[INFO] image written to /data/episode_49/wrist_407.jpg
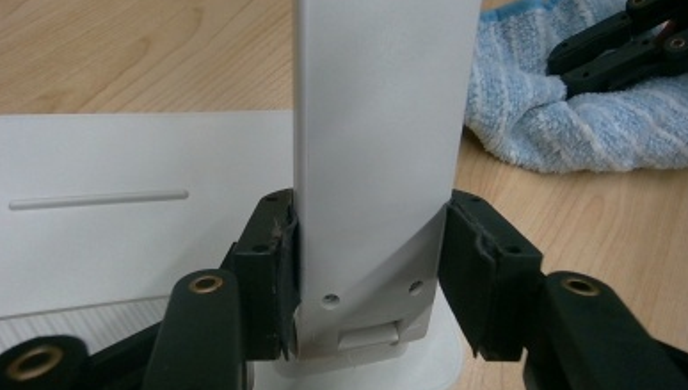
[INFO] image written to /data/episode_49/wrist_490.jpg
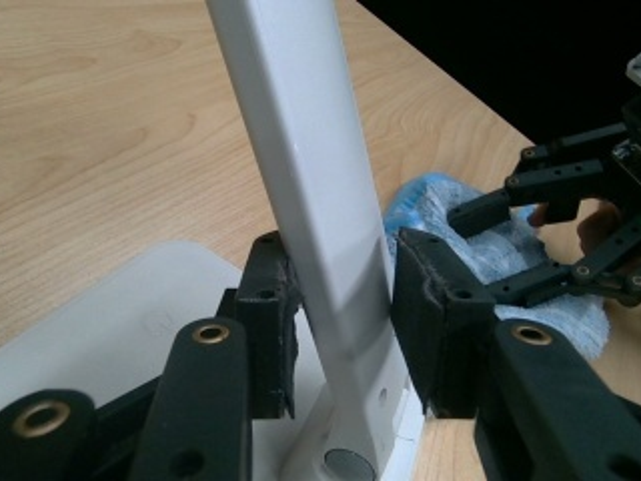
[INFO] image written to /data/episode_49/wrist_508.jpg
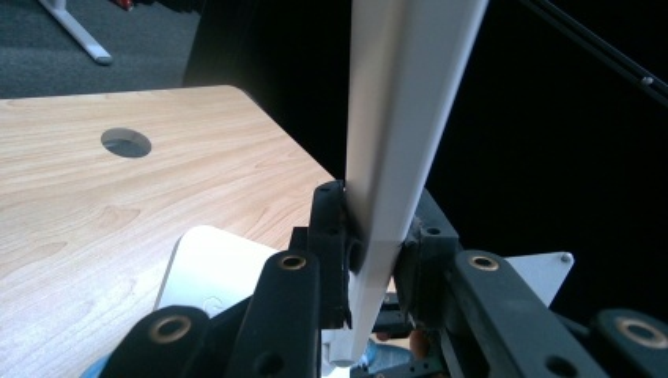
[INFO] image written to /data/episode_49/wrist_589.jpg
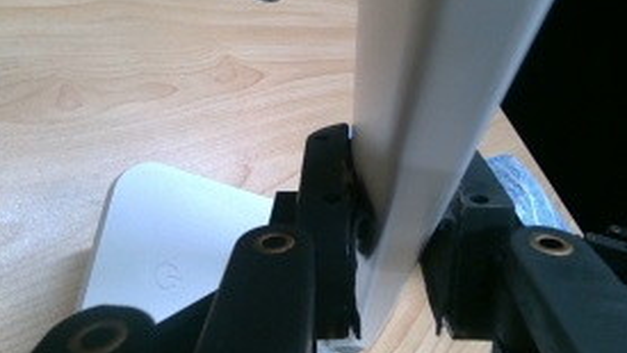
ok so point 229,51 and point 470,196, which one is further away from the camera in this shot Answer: Point 229,51 is further away.
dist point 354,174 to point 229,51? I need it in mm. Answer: Straight line: 251 millimeters.
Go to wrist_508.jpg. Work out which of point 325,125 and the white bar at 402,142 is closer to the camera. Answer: Looks like the white bar at 402,142.
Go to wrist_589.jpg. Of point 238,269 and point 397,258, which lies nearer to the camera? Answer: Point 238,269.
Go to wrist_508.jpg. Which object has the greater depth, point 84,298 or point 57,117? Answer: I'd go with point 57,117.
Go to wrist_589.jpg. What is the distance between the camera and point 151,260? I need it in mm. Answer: I'd estimate 189 millimeters.
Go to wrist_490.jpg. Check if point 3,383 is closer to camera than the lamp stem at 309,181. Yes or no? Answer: no
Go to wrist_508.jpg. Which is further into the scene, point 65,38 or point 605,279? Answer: Point 65,38, by depth.
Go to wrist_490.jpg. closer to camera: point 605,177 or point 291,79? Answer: Point 291,79.
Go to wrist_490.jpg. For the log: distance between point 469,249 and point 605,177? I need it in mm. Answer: It's about 80 millimeters.
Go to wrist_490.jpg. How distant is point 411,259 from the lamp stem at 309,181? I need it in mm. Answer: About 30 millimeters apart.
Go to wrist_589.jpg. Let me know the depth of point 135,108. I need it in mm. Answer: The camera is 263 millimeters from point 135,108.
